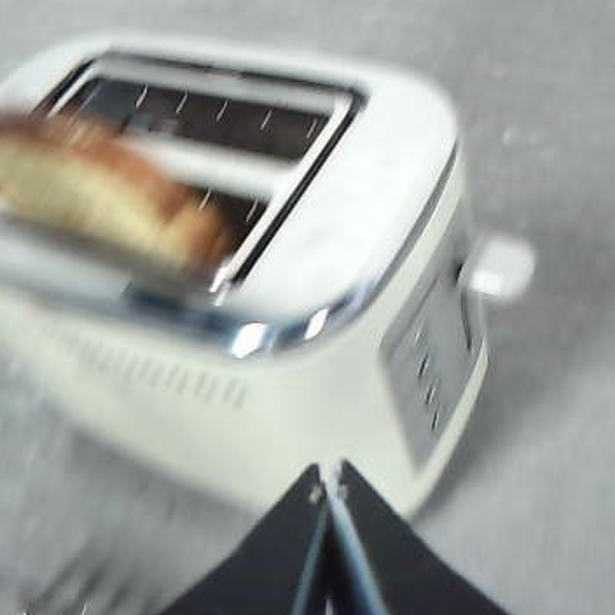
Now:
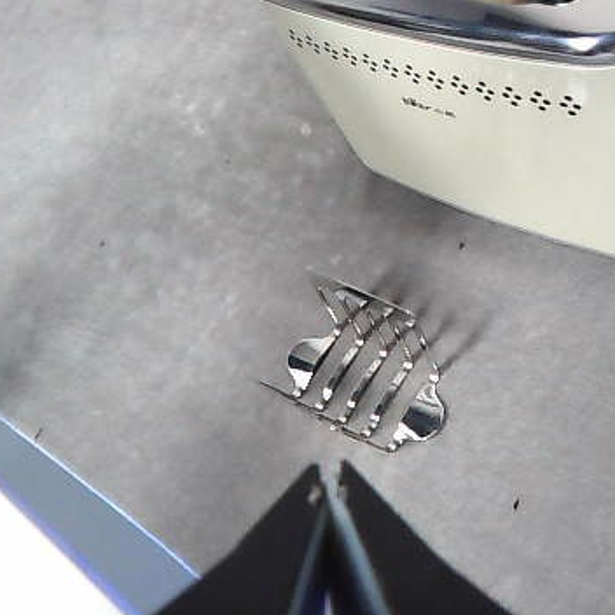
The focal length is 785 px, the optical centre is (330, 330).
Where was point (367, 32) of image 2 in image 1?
[35, 305]
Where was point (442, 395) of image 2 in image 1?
out of view
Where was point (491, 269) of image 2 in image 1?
[202, 539]
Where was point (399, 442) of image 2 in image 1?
out of view
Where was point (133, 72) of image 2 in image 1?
out of view
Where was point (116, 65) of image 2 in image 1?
out of view
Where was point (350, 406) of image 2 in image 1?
out of view
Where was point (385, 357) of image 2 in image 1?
out of view
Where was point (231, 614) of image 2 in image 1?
on the gripper
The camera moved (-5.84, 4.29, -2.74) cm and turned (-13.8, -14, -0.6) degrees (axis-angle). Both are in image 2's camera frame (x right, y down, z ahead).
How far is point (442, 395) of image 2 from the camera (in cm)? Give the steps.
Match in image 1: out of view, so can't triangulate
Depth by eye ≈ 45.0 cm
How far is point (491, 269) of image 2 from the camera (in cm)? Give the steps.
Match in image 1: (202, 539)
Lens distortion: small
With the camera's turn undone = (202, 539) rotated by (13.8, 14, 0.6) degrees = (396, 343)
Parallax in x = 396 − 491 = -95 px
Pixels from centre = 396 − 330 = 66 px
Depth = (focal length × move right − pixels from centre × move ahead) / parallax = (785 × (-5.84) − 66 × (-2.74)) / (-95) = (-4584.4 − (-180.84)) / (-95) = -4403.56 / (-95) = 46.4 cm
